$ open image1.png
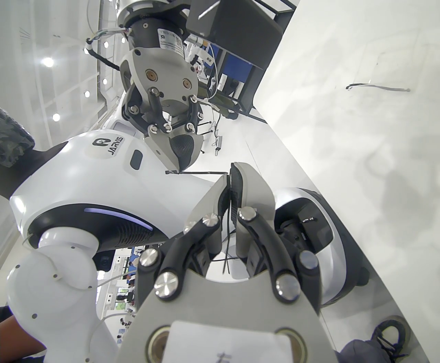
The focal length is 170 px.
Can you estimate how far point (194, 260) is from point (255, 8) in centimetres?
14.7
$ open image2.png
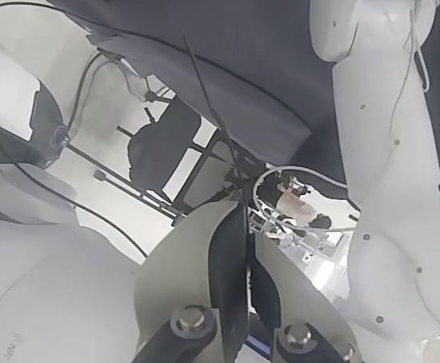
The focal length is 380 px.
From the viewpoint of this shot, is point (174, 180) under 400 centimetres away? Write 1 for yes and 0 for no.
1
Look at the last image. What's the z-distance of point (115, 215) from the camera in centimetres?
207.7
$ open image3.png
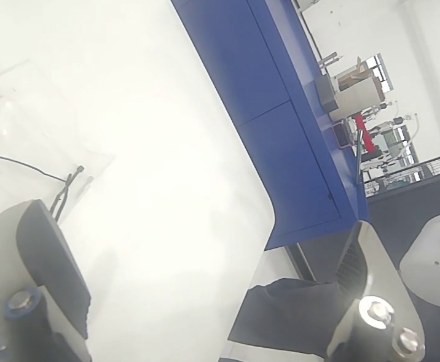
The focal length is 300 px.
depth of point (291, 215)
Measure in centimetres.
68.6
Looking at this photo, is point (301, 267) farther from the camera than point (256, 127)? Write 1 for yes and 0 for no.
1
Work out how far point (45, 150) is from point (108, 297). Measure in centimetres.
13.2
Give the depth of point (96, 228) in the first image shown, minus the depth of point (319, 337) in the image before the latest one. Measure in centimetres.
22.1
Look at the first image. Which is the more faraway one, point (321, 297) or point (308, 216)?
point (308, 216)
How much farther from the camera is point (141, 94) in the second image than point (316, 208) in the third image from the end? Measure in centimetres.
118.4
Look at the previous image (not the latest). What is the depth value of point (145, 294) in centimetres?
9.2
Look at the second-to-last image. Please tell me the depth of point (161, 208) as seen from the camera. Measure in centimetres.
181.1
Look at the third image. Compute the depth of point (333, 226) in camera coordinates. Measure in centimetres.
66.3
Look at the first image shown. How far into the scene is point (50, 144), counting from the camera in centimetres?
345.2
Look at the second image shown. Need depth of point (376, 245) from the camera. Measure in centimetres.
31.0
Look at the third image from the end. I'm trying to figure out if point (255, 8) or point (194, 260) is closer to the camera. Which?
point (194, 260)
